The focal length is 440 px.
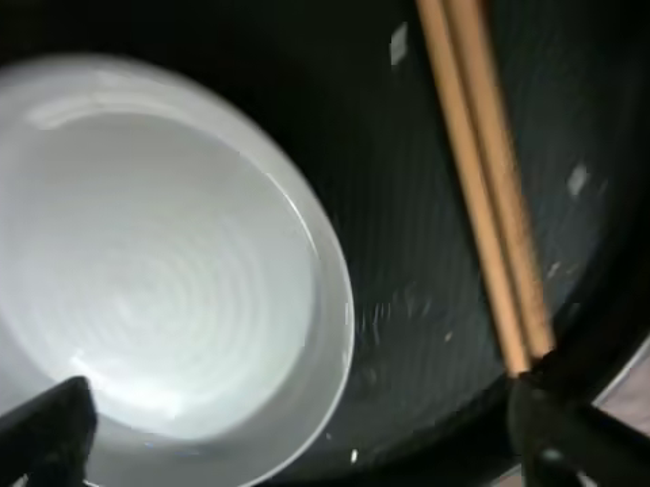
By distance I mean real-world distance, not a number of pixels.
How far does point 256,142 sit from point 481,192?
0.274 feet

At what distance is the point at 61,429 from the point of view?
0.079 m

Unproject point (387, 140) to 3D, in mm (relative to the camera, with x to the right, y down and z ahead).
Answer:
(23, -38, 161)

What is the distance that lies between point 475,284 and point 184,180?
0.119 metres

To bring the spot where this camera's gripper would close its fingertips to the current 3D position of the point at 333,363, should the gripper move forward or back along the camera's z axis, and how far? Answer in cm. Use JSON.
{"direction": "forward", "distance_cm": 8.8}

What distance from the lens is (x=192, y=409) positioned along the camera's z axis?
20.1 cm

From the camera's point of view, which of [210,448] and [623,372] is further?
[210,448]

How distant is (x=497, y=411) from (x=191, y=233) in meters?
0.147

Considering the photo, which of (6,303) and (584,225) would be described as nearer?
(584,225)

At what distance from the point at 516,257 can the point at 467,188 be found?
0.032 meters

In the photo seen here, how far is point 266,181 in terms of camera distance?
0.537ft

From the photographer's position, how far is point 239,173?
0.537 feet

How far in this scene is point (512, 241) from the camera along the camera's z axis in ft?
0.544

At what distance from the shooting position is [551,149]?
156mm

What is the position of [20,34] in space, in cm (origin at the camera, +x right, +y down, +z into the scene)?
(-11.6, -8.0, 16.1)

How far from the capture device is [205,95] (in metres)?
0.154

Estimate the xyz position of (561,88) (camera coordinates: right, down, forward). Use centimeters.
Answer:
(7.9, -5.2, 15.0)

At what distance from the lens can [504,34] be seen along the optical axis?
14.7cm

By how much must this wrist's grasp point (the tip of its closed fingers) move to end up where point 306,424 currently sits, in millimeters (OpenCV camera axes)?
(-3, 45, 97)

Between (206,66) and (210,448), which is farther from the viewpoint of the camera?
(210,448)

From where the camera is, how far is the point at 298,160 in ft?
0.544

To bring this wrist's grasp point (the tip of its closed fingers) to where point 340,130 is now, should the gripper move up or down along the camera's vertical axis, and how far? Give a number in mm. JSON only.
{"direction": "up", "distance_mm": 75}

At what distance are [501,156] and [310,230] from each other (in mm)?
73

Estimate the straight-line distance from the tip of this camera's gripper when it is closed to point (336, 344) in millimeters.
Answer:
87

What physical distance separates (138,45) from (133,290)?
0.319ft
